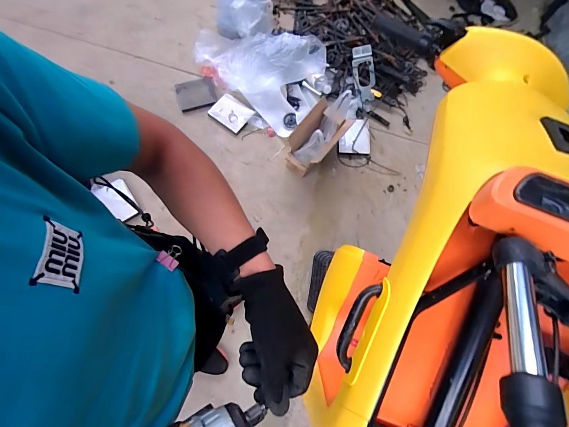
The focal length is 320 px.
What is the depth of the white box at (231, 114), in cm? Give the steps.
Edge pixels: (216, 102), (246, 124)
Physical size: about 18.3 cm
Apparent size = sqrt((246 - 216)^2 + (124 - 102)^2) = 37 px
Depth = focal length * physical size / apparent size = 320 * 18.3 / 37 = 158.3 cm
